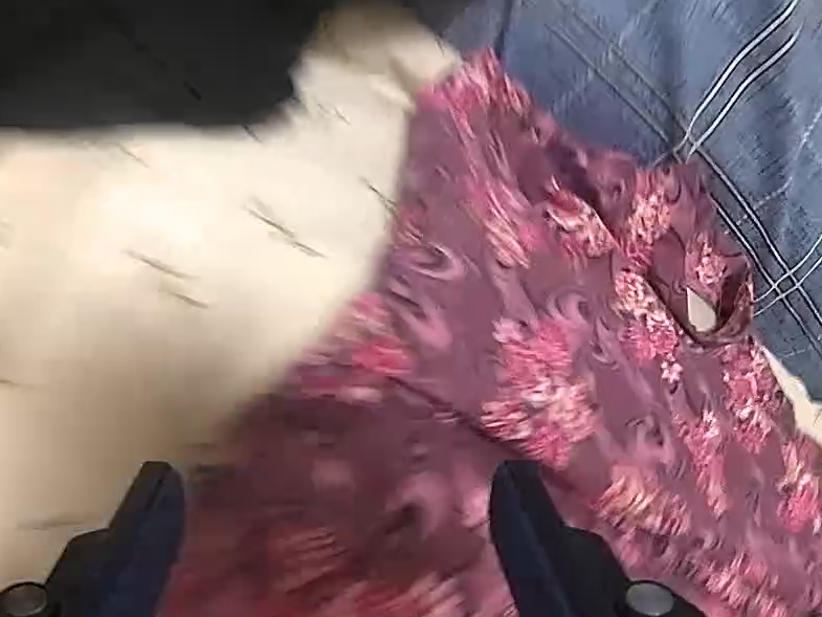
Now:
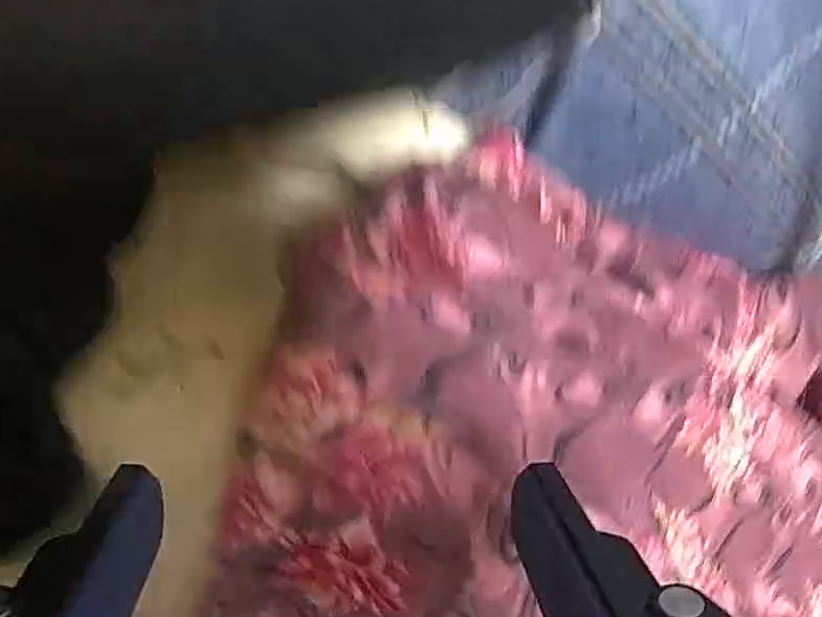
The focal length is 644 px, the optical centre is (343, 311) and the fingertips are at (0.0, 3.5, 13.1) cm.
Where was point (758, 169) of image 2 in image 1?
[633, 85]
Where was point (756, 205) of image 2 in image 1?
[639, 112]
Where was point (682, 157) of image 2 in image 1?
[583, 75]
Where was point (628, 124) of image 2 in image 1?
[549, 54]
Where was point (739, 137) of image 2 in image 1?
[616, 63]
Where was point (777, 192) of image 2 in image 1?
[649, 103]
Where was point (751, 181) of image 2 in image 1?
[631, 94]
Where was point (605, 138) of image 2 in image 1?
[539, 63]
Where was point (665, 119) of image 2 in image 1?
[570, 51]
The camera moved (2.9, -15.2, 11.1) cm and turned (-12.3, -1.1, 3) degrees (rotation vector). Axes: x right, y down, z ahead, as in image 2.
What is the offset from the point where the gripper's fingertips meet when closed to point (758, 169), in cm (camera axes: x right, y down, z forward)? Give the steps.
Same point in image 1: (633, 85)
Lens distortion: too large to triangulate
Estimated depth ~ 16.3 cm
Right of the camera ~ 12.6 cm
Down from the camera ~ -4.3 cm
From the fingertips = (right, down, depth) - fingertips = (12.6, -4.3, 16.3) - (0.0, 3.5, 13.1) = (12.6, -7.8, 3.2) cm
Would the fingertips close on that exact spot? no
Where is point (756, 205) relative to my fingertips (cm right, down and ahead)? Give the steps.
Same point in image 1: (639, 112)
Lens distortion: too large to triangulate
Estimated depth ~ 17.4 cm
Right of the camera ~ 13.3 cm
Down from the camera ~ -3.4 cm
From the fingertips = (right, down, depth) - fingertips = (13.3, -3.4, 17.4) - (0.0, 3.5, 13.1) = (13.3, -6.9, 4.3) cm
Would the fingertips close on that exact spot? no
